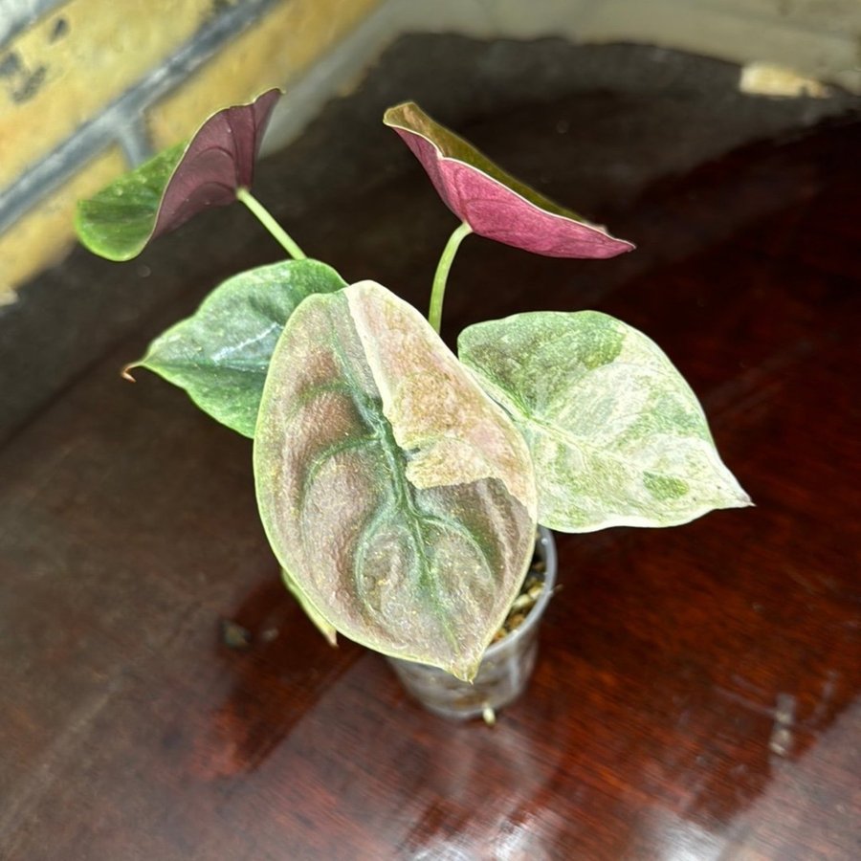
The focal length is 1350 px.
**Question:** How long is the nursery pot at (494, 664) in reality?
**Answer:** The estimated length of the nursery pot at (494, 664) is 7.6 cm.

**Question:** How long is the heart-shaped leaf at (392, 482) in reality?
**Answer:** The estimated length of the heart-shaped leaf at (392, 482) is 11.3 cm.

**Question:** When you look at this picture and think about how far things are from the camera, which would you say is nearer, the nursery pot at (494, 664) or the pink variegated leaf at (496, 194)?
**Answer:** Measured from the camera, the closer of the nursery pot at (494, 664) and the pink variegated leaf at (496, 194) is the pink variegated leaf.

**Question:** Width across the heart-shaped leaf at (392, 482), please.
**Answer:** In reality, the heart-shaped leaf at (392, 482) is 7.5 cm wide.

**Question:** How far off is the heart-shaped leaf at (392, 482) from whoever took this picture?
**Answer:** The estimated depth of the heart-shaped leaf at (392, 482) from the camera is 39.0 cm.

